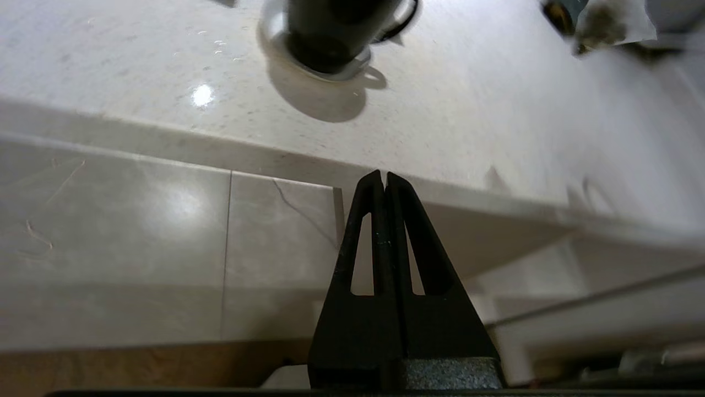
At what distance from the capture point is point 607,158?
0.52m

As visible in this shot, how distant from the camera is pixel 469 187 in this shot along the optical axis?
0.34 meters

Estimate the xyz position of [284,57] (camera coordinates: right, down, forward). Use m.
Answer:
(-0.057, -0.125, 0.306)

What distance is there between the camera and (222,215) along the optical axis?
22.8 centimetres

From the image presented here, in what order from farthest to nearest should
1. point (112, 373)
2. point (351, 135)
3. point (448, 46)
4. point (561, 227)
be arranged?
point (448, 46) → point (561, 227) → point (351, 135) → point (112, 373)

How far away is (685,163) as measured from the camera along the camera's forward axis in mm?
670

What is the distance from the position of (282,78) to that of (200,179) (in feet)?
0.39

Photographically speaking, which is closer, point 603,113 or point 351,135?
point 351,135

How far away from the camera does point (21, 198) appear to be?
0.18m

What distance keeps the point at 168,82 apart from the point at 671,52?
116.8 cm

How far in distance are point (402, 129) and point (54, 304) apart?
0.916 ft

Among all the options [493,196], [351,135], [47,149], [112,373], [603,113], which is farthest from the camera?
[603,113]

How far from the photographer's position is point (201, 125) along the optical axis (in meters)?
0.24

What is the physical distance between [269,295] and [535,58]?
558 millimetres

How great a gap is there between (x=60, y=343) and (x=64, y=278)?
0.03 m

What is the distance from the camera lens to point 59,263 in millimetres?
182

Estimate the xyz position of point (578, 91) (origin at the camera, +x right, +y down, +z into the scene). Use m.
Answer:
(0.374, -0.184, 0.582)

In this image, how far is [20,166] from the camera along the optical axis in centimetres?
18.9

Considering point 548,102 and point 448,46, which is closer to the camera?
point 448,46

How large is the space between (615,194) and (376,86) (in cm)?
37.4

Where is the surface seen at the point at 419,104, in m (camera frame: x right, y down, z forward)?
(0.070, -0.101, 0.367)

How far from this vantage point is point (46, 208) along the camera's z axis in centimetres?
18.7

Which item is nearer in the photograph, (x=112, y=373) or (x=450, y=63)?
(x=112, y=373)
